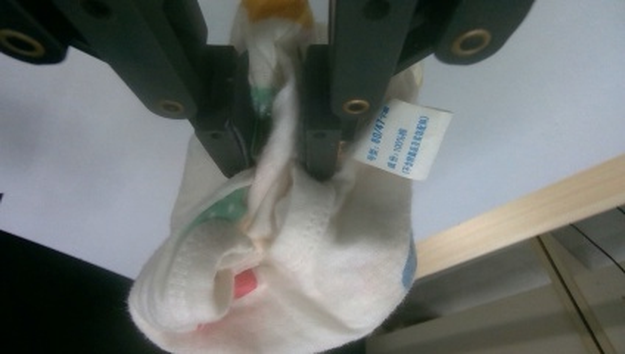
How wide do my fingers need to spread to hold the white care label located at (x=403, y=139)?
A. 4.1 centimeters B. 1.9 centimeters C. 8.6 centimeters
B. 1.9 centimeters

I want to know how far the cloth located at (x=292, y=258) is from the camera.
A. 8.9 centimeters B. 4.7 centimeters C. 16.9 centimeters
A. 8.9 centimeters

